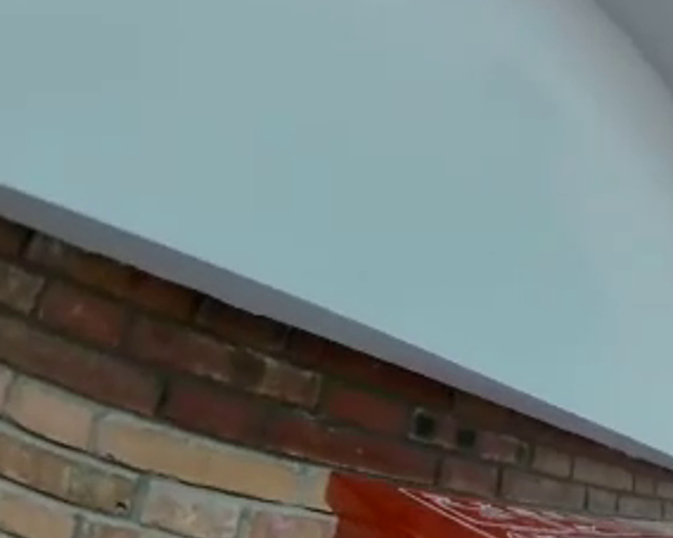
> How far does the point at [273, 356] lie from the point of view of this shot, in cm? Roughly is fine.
45
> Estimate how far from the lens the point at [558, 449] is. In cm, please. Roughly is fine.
49
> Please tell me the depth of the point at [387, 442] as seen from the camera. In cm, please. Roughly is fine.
43
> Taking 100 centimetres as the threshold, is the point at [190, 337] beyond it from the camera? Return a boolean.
False
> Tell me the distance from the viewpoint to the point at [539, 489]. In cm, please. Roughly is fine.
45
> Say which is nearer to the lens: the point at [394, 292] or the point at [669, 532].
point at [394, 292]
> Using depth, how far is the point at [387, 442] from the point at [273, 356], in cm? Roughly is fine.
18
